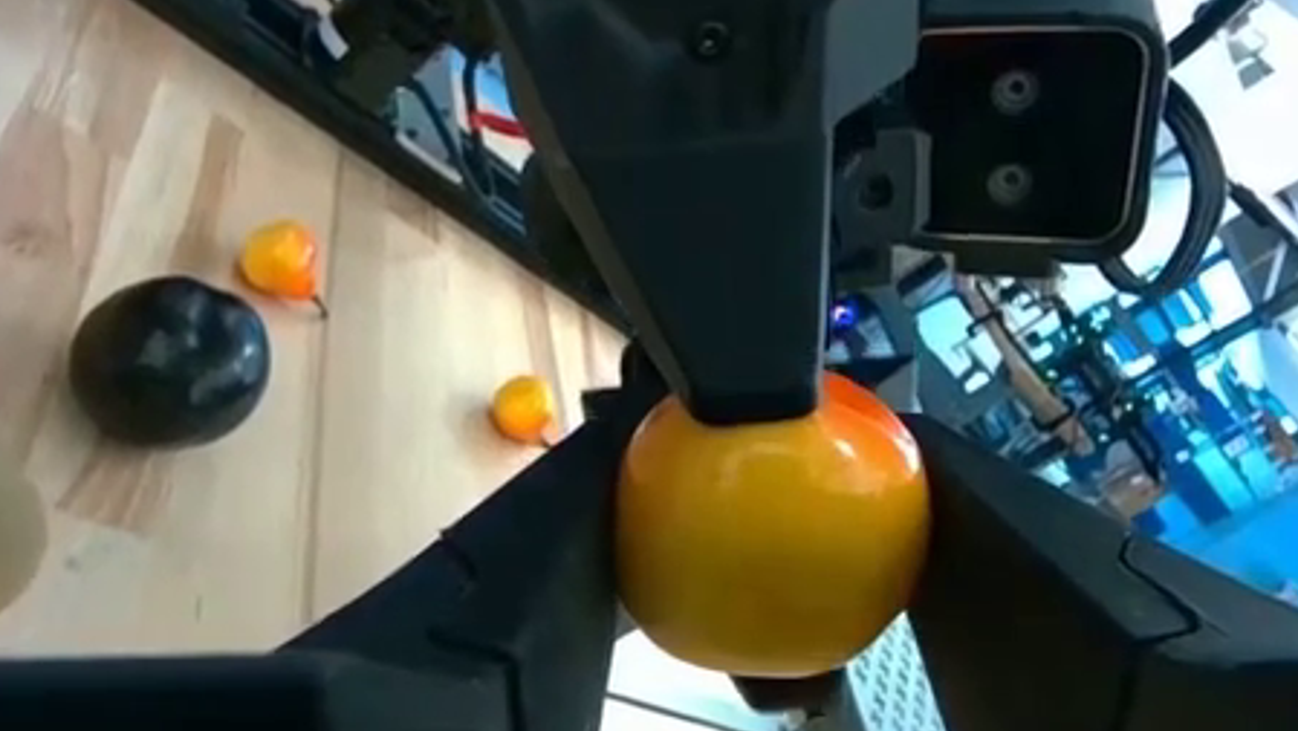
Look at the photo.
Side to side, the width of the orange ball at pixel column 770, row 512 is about 3.0 cm.
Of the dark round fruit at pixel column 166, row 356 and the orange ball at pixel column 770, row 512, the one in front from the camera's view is the orange ball.
